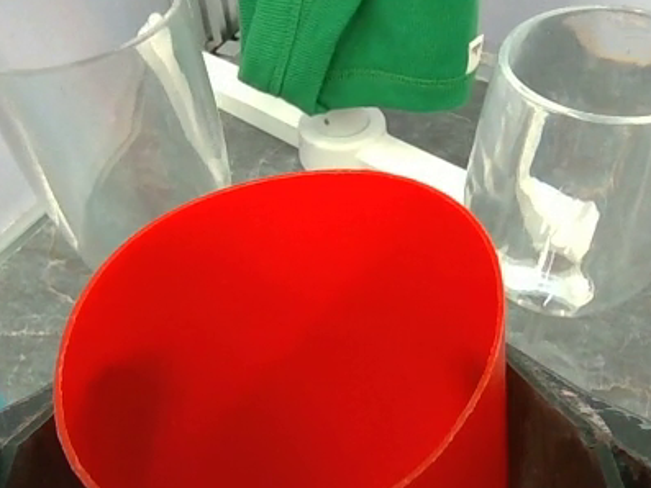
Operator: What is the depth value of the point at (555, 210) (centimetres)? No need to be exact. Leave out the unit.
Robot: 18
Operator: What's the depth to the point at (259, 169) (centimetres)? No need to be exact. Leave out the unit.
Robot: 43
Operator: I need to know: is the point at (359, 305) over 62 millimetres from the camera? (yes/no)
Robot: Yes.
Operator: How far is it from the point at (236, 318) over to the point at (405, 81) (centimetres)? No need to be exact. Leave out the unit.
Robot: 21
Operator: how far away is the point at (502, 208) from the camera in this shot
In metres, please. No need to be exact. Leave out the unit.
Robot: 0.19
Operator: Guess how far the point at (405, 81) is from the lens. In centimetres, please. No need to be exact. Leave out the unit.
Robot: 32
